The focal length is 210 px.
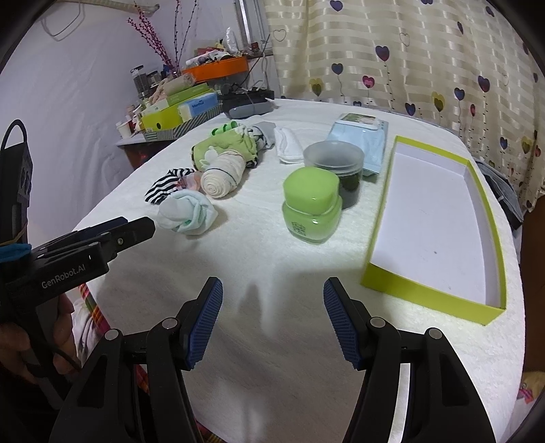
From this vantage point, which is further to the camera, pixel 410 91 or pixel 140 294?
pixel 410 91

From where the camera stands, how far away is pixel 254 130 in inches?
13.45

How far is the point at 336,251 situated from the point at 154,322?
0.191 meters

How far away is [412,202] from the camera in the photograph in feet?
0.727

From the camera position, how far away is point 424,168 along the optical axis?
10.60 inches

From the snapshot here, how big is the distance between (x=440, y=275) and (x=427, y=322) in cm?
5.2

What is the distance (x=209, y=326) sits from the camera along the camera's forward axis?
0.086m

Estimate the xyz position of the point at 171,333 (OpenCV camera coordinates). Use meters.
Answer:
(-0.038, 0.040, 0.067)

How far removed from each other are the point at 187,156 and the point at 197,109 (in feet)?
1.013

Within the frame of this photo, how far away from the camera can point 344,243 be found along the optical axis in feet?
0.662

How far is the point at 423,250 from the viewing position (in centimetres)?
17.4

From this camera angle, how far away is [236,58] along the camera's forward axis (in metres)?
0.679

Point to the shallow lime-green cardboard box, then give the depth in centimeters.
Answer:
(432, 218), 20.0 centimeters

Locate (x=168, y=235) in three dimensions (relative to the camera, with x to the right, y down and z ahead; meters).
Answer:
(-0.132, 0.009, 0.248)

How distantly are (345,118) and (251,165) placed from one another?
16.7cm

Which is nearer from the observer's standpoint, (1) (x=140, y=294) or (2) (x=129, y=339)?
(2) (x=129, y=339)

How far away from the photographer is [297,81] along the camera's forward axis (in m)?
0.631

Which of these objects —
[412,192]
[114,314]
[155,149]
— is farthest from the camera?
[155,149]
